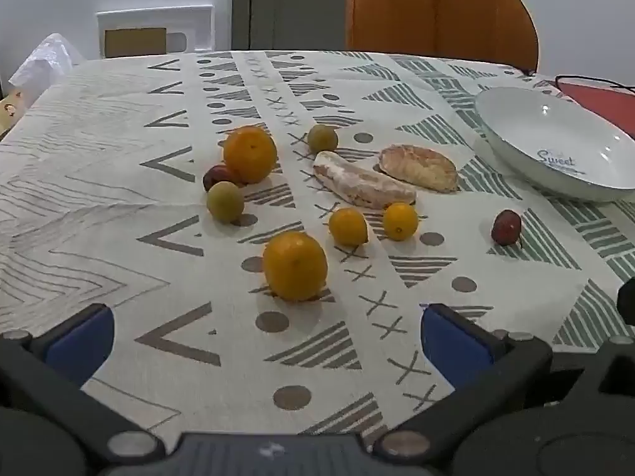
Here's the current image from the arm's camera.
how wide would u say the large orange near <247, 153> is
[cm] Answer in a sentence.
The large orange near <247, 153> measures 4.3 centimeters across.
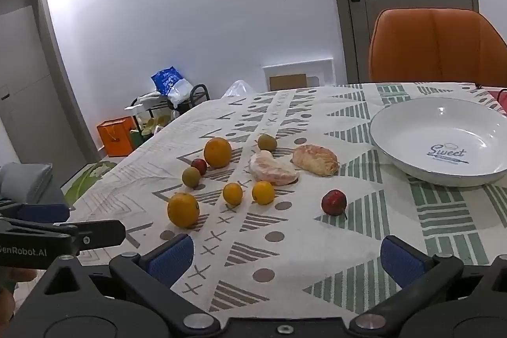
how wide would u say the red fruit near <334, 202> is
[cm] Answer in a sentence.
The red fruit near <334, 202> measures 2.5 centimeters across.
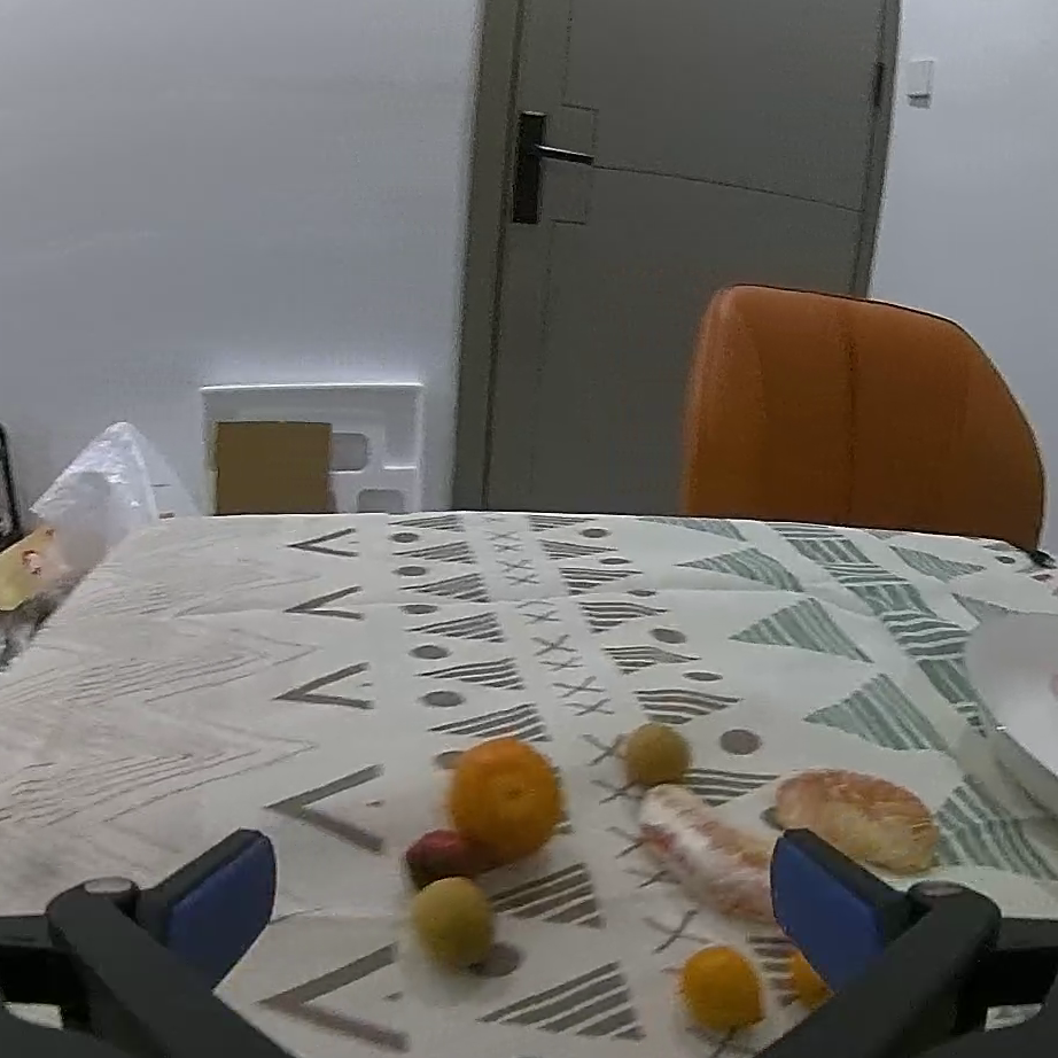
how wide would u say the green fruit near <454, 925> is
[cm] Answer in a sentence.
The green fruit near <454, 925> measures 2.4 centimeters across.
